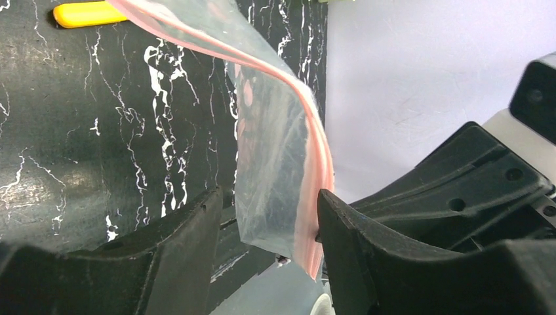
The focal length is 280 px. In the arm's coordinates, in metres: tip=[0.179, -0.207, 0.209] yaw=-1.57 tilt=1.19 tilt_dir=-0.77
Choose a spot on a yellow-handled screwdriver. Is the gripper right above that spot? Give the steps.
Yellow-handled screwdriver: pixel (82, 14)
Going straight down, the gripper lands at: (74, 163)
Gap right in the picture ≈ 0.010 m
Gap up in the picture ≈ 0.124 m
Picture right, in the arm's axes = (cos(yaw), sin(yaw)) = (cos(-1.57), sin(-1.57)) = (0.001, -1.000)
Picture up, in the arm's axes = (-sin(yaw), cos(yaw)) = (1.000, 0.001)
Move = gap right · picture right + gap up · picture up = 0.010 · (0.001, -1.000) + 0.124 · (1.000, 0.001) = (0.124, -0.010) m
Goal = tip + move = (0.179, -0.207) + (0.124, -0.010) = (0.303, -0.217) m
Distance to move = √(0.124² + (-0.010)²) = 0.124 m
Lined up (within 0.02 m)? 0.124 ≥ 0.02, so no
